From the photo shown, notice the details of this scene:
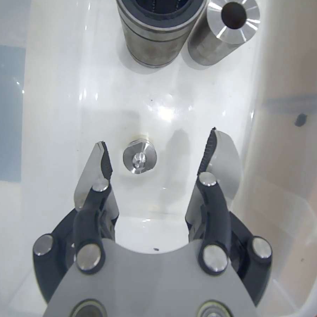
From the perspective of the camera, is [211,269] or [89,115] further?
[89,115]

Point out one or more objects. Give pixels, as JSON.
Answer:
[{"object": "small steel plug", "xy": [139, 159]}]

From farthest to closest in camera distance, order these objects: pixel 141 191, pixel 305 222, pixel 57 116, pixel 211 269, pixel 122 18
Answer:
pixel 141 191 → pixel 57 116 → pixel 305 222 → pixel 122 18 → pixel 211 269

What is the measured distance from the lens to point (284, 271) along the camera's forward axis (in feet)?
0.41

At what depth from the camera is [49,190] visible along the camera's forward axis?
6.70 inches

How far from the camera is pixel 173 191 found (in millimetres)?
184

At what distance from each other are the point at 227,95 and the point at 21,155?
209mm

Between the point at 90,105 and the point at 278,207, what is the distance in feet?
0.61

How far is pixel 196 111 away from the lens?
0.16 m

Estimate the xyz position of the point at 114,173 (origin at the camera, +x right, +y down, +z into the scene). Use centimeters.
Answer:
(-4.6, 1.5, 17.3)

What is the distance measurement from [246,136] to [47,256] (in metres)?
0.18

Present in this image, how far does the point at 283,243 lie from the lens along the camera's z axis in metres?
0.13

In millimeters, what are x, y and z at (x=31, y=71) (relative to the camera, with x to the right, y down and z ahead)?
(-115, -77, 140)

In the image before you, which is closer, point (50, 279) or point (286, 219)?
point (50, 279)

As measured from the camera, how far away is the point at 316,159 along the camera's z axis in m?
0.10

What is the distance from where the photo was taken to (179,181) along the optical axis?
18.2 cm

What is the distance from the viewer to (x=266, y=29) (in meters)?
0.14

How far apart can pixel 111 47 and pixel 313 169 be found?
0.612 feet
